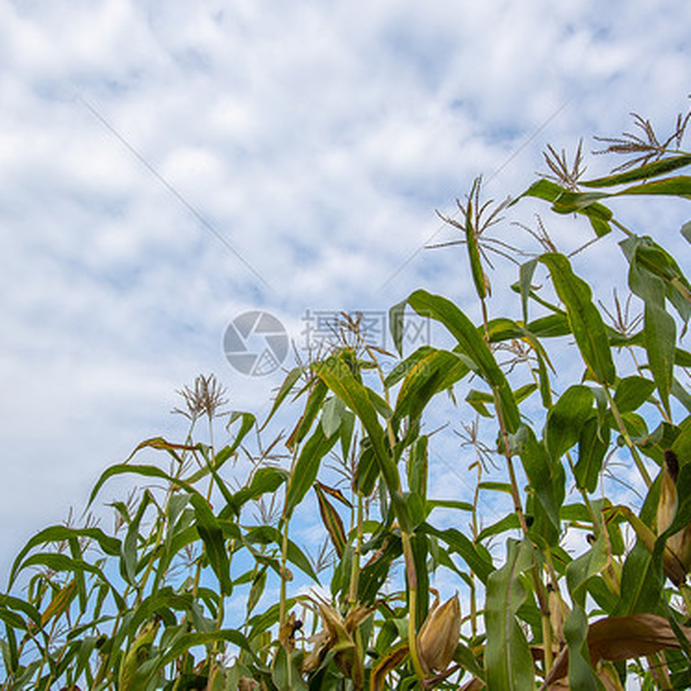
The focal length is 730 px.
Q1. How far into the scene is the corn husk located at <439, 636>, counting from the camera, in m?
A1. 1.687 meters

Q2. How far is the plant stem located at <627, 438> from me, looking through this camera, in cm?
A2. 162.0 centimeters

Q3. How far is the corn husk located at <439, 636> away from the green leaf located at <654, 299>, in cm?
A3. 90.1 centimeters

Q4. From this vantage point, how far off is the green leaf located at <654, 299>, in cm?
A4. 156.6 centimeters

